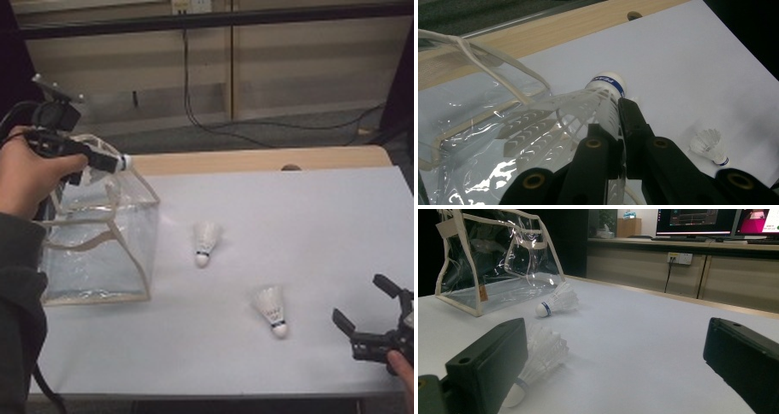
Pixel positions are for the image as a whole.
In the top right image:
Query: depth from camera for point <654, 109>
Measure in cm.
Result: 40.6
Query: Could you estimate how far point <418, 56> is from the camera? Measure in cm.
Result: 36.3
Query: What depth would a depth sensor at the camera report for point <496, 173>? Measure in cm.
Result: 30.5
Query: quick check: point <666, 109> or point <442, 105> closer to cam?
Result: point <442, 105>
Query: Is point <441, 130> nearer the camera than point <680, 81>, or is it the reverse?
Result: point <441, 130>
